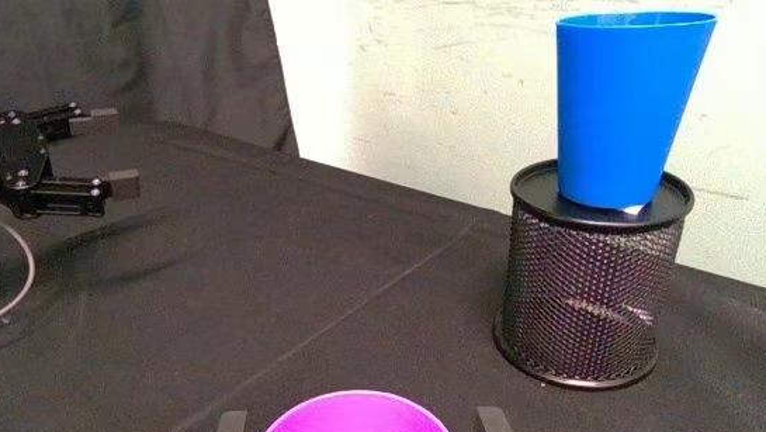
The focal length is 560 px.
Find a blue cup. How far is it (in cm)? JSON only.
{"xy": [628, 65], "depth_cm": 22.4}
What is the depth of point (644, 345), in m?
0.286
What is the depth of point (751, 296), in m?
0.344
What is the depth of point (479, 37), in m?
0.728
